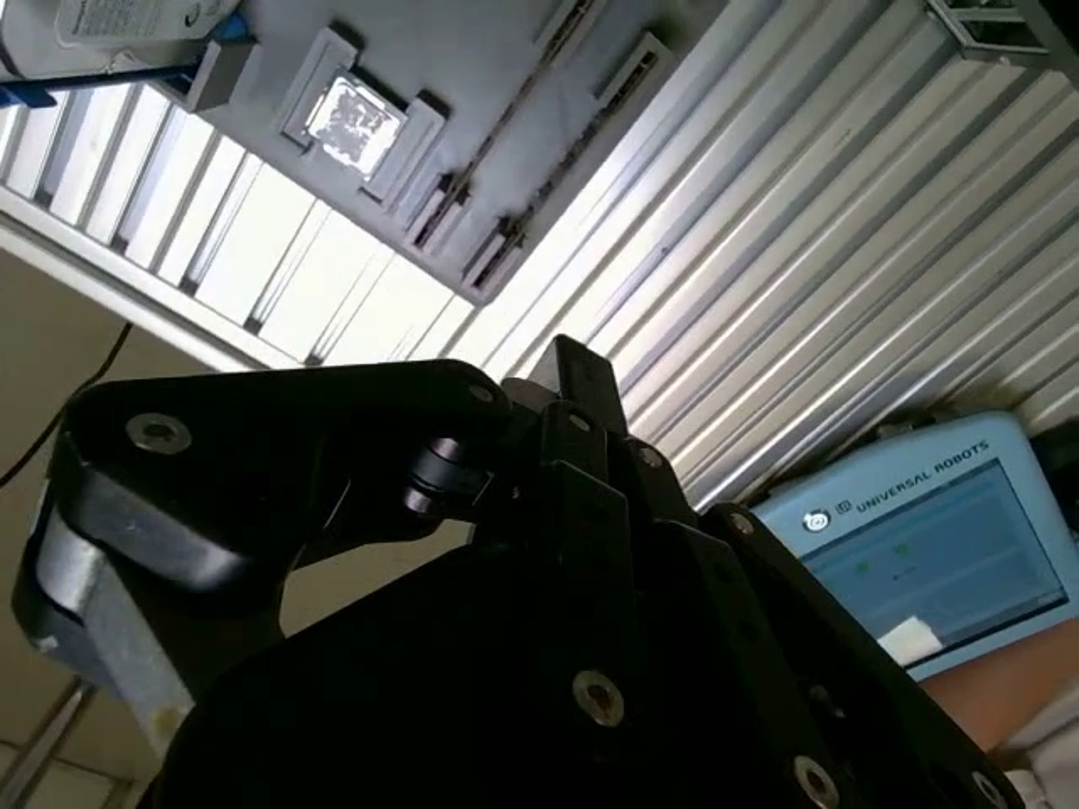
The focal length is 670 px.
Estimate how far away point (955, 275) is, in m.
0.366
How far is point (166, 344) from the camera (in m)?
0.396
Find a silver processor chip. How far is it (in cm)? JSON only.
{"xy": [354, 122], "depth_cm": 30.9}
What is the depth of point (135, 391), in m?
0.082
